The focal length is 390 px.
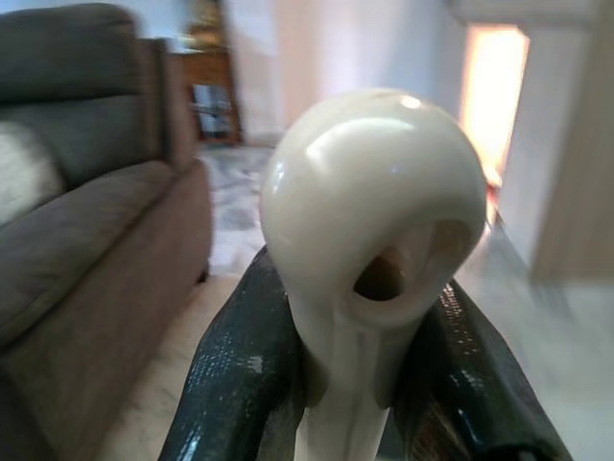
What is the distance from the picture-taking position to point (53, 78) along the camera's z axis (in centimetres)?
90.5

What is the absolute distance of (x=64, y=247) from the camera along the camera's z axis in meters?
0.78

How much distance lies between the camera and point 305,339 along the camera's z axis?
0.214ft

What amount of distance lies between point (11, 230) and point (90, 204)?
159mm

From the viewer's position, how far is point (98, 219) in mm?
807

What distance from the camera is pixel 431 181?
6.3 centimetres

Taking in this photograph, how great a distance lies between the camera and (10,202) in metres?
0.85

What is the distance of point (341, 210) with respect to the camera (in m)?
0.07

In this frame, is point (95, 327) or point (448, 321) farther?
point (95, 327)

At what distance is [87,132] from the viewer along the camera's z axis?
36.72 inches

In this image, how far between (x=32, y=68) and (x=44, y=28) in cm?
9.5

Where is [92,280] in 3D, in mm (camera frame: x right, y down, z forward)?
(-448, 105, 792)

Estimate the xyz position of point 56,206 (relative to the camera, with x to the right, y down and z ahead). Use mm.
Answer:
(-539, -49, 817)

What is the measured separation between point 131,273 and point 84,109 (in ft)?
1.36

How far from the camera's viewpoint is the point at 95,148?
942mm

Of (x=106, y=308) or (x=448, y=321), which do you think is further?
(x=106, y=308)

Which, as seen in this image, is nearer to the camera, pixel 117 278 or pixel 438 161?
pixel 438 161

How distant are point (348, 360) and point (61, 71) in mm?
1092

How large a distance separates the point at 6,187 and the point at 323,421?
1.04 meters

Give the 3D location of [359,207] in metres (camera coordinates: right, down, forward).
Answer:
(0.008, -0.004, 0.065)

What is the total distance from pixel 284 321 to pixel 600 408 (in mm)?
1108
